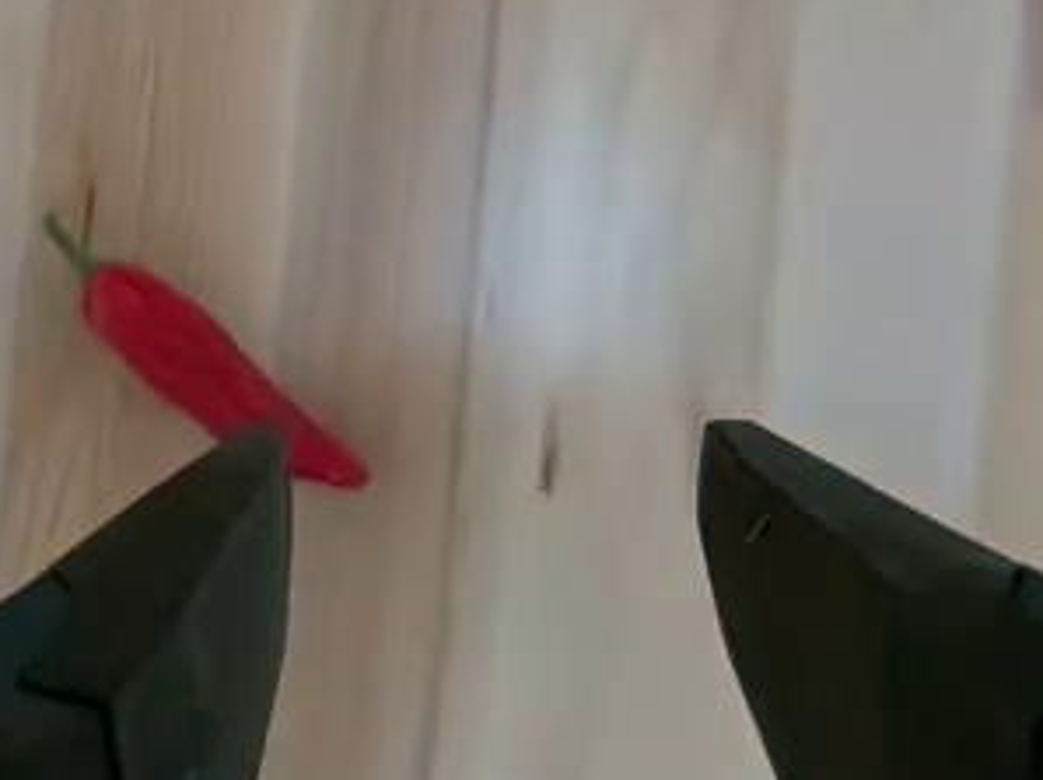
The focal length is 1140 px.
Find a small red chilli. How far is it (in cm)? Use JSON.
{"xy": [204, 362], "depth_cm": 19.2}
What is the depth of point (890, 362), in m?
0.21
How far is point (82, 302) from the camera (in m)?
0.19
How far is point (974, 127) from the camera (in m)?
0.21
